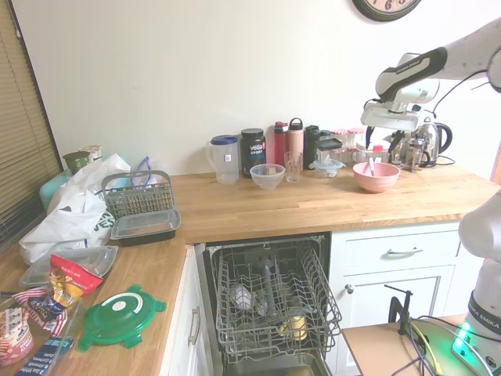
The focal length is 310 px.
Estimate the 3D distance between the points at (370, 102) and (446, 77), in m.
0.312
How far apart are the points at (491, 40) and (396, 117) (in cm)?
43.7
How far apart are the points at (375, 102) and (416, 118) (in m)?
0.154
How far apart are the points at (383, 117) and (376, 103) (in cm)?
5.5
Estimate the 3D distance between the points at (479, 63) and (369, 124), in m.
0.427
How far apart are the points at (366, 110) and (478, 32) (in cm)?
40.6
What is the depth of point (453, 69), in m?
0.713
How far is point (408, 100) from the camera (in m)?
0.911
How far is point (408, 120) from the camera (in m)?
1.062
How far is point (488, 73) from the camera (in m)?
0.675
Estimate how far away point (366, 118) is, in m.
1.070
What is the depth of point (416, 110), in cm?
102.4
